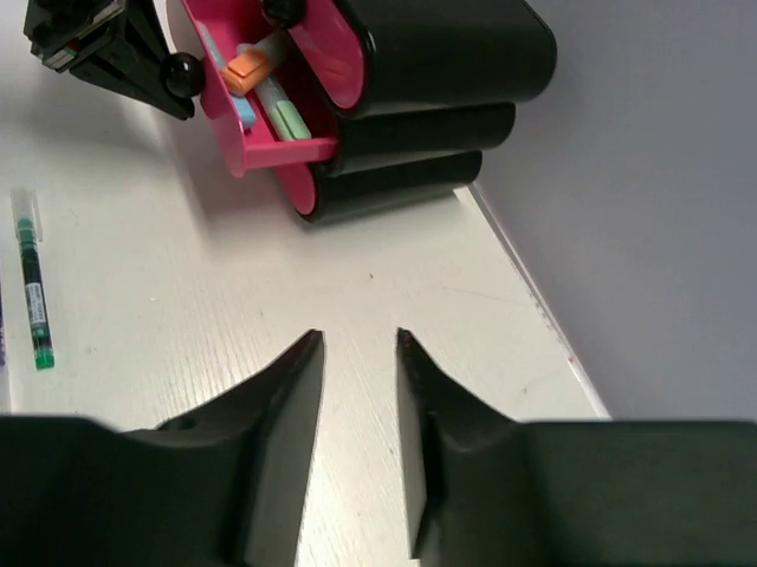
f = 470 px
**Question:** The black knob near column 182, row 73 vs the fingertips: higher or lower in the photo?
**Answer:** higher

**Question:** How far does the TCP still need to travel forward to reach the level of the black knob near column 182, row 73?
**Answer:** 9.6 inches

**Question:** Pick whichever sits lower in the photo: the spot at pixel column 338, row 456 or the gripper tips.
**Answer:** the spot at pixel column 338, row 456

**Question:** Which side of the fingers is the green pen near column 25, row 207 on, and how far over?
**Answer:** left: 10.0 inches

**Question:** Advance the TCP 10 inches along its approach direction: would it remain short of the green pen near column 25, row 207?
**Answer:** nope

